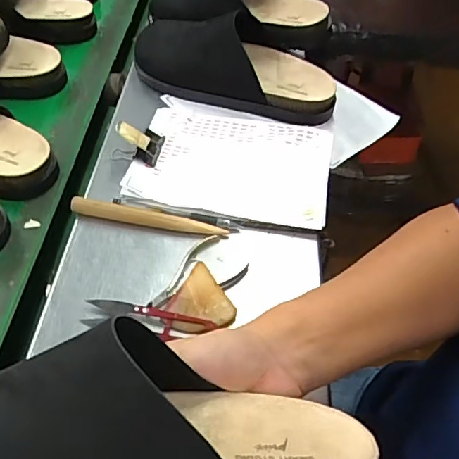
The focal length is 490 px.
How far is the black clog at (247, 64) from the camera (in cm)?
60.9
